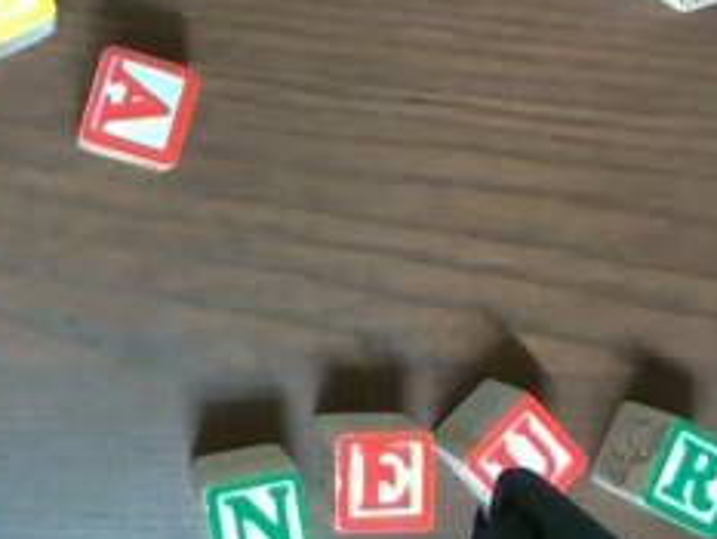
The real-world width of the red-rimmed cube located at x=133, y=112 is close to 30 mm.
